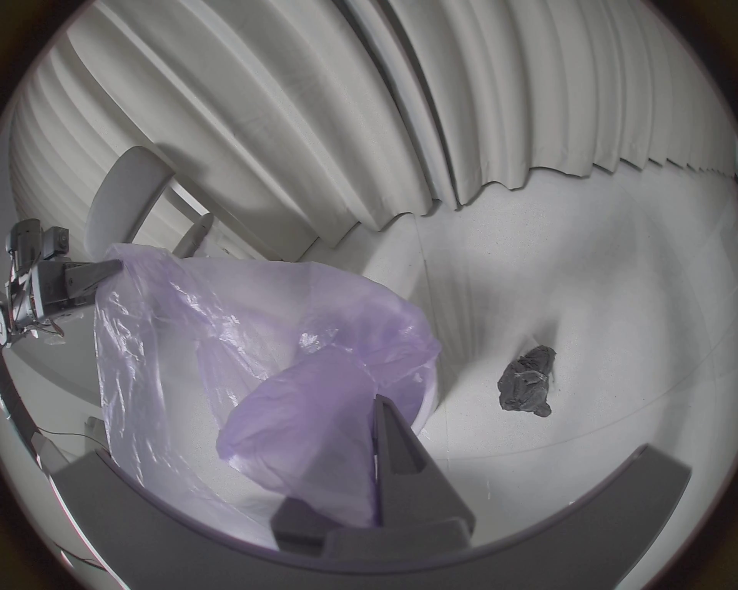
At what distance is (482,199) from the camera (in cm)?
57.2

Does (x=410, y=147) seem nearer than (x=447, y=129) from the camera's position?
No

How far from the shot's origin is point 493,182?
0.580 metres

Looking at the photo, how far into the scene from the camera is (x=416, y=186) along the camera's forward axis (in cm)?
55.3

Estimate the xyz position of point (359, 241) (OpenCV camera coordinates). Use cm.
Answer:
(-3.2, -20.6, 74.6)

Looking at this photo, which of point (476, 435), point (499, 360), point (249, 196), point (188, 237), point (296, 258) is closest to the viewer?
point (188, 237)

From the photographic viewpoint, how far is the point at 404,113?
15.36 inches

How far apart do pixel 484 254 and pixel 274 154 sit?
0.669 m

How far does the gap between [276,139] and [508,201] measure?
73.9cm

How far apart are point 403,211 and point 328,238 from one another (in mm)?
302

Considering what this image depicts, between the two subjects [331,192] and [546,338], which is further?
[331,192]

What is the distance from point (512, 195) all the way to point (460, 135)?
27.5cm

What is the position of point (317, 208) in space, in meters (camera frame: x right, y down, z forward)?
(-0.179, -0.308, 0.660)

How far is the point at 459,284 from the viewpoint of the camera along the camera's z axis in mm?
481

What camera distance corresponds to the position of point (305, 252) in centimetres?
87.7

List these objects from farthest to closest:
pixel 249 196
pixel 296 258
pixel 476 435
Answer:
pixel 296 258 → pixel 249 196 → pixel 476 435

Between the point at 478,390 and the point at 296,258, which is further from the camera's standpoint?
the point at 296,258

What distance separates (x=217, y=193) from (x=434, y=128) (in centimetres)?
70.0

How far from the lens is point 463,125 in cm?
38.6

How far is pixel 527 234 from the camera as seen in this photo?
0.445 metres

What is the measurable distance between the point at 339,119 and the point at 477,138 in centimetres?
39.4

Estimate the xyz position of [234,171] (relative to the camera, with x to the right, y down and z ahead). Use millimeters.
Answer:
(-458, -426, 532)

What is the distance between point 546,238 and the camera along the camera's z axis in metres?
0.411
